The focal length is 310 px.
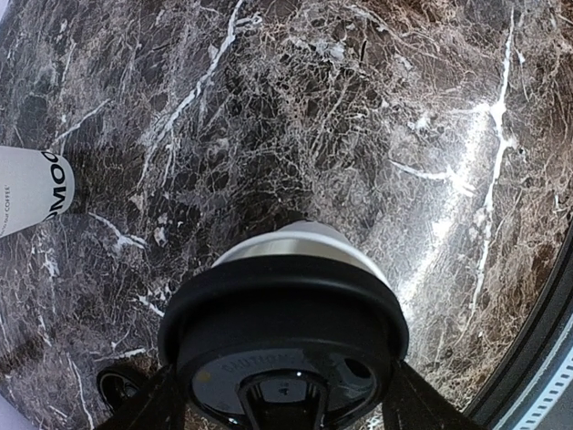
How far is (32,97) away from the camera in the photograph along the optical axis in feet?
0.813

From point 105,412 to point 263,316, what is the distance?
394 mm

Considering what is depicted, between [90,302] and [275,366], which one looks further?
[90,302]

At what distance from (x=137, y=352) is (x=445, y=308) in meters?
0.290

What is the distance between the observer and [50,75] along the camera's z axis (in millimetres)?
241

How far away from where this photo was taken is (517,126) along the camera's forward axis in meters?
0.194

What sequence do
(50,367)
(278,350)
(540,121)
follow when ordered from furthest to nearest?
1. (50,367)
2. (540,121)
3. (278,350)

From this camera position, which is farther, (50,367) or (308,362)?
(50,367)

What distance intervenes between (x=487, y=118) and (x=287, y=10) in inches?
6.88

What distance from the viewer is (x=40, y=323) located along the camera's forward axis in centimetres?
29.2

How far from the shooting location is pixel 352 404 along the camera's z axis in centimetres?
9.2

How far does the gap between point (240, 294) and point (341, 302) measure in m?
0.026

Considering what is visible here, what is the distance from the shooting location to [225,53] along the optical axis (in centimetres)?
21.7

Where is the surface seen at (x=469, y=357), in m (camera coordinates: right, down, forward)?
(0.164, 0.126, 0.227)

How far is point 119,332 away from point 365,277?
286 mm

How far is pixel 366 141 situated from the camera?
0.703 ft

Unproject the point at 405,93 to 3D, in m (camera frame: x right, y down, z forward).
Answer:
(0.087, -0.088, 0.205)

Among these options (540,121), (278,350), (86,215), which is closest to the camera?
(278,350)

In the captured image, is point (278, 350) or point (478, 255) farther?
point (478, 255)

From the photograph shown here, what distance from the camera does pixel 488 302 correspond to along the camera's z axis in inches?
8.57

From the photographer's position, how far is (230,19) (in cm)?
21.3

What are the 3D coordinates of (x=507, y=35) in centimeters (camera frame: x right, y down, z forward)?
(18.3, -14.7, 18.3)

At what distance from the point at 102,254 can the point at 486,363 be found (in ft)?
1.225
